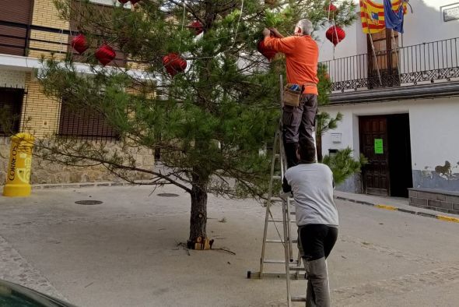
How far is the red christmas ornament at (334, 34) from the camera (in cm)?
460.9
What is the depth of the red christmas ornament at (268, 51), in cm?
402.7
